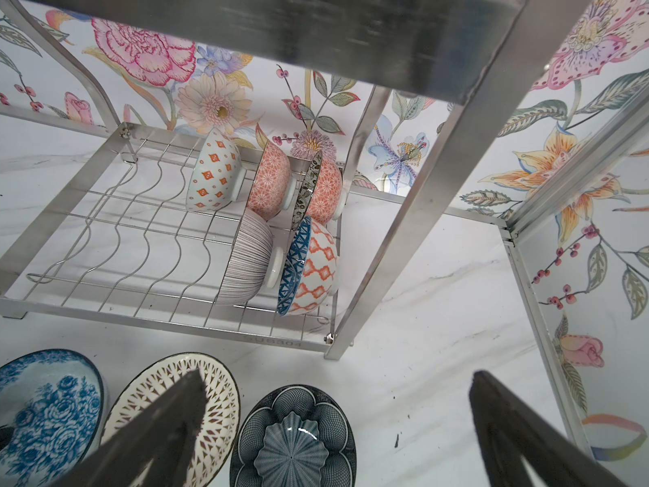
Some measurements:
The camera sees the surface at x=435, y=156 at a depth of 4.8 inches.
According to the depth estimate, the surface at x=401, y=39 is 3.4 inches from the camera.
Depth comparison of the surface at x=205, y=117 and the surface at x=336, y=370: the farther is the surface at x=205, y=117.
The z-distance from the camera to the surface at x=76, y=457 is 10.7 inches.
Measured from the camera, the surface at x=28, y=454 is 10.7 inches away.
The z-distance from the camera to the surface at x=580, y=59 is 14.1 inches.
